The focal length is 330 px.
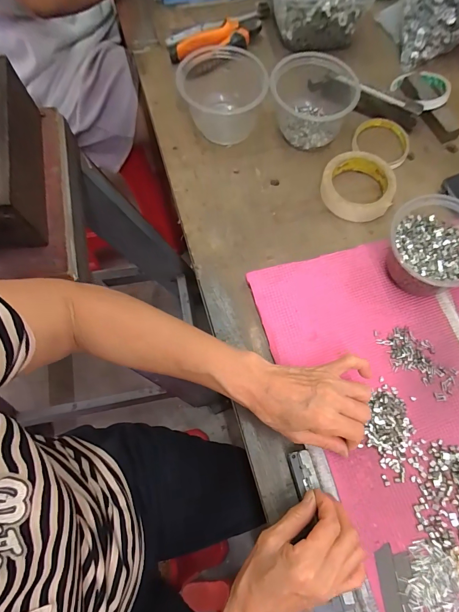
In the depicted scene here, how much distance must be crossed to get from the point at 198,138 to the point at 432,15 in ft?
1.31

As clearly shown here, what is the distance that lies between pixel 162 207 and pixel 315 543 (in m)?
1.25

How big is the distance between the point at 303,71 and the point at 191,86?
0.17 metres

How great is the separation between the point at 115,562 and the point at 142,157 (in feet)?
3.75

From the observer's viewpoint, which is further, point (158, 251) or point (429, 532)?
point (158, 251)

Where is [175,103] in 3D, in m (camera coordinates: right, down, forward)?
(-0.068, -0.276, 0.575)

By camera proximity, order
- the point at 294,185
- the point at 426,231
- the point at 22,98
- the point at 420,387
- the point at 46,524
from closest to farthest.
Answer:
the point at 46,524 → the point at 420,387 → the point at 426,231 → the point at 294,185 → the point at 22,98

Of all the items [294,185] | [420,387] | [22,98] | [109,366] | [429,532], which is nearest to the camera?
[429,532]

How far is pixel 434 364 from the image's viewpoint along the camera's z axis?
0.36 m

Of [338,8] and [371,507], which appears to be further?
[338,8]

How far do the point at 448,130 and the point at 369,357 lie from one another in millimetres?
383

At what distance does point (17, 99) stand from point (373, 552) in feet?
2.29

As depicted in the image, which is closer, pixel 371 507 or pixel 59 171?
pixel 371 507

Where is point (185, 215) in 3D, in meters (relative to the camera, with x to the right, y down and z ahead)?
(-0.052, -0.107, 0.492)

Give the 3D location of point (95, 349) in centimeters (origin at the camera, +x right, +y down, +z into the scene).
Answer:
(-13.3, 5.3, 35.6)

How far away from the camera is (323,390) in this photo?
287 millimetres

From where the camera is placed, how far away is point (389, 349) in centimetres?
36.8

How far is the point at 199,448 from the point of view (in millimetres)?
564

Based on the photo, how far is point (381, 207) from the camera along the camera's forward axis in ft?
1.50

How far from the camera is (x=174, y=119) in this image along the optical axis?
57.1 cm

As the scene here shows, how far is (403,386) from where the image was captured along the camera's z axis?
0.35 meters

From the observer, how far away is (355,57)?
0.62 m

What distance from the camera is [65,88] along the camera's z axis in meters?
0.80
